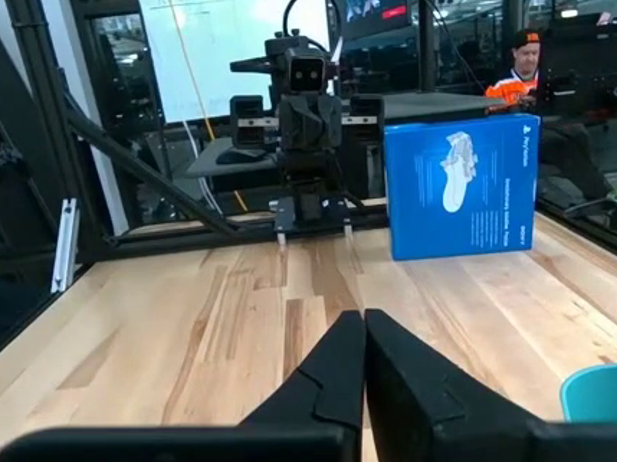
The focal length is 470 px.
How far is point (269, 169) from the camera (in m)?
1.05
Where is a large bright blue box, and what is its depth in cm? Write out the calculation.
Pixel: (462, 163)
Opposite edges: (387, 193), (536, 181)
Span in pixels = √((536 − 387)² + (193 − 181)²) = 149 px
True span ≈ 18.5 cm
Depth = focal length × true span ÷ span in pixels = 470 × 18.5 ÷ 149 = 58.4 cm
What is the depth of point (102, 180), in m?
3.47
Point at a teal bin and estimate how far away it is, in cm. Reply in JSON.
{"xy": [606, 390], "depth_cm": 25.2}
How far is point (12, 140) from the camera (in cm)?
273.7
